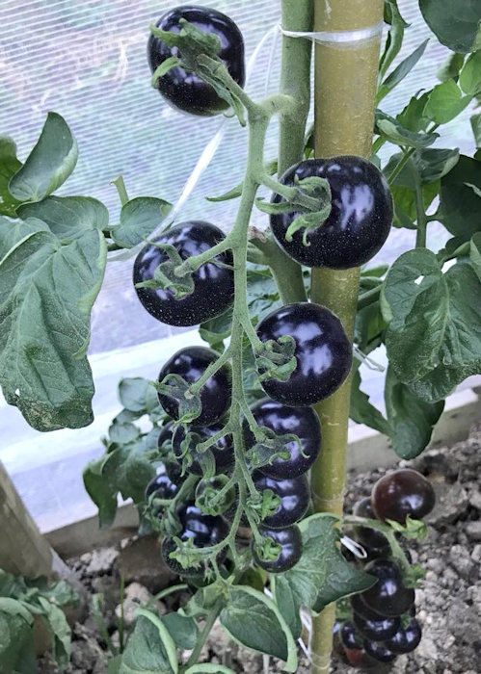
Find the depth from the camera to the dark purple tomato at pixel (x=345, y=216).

Roughly 13.2 inches.

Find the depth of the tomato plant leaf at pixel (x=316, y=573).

Roughly 19.7 inches.

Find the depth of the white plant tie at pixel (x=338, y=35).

Roughly 13.7 inches.

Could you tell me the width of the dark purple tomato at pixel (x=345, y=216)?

I'd say 1.6 inches.

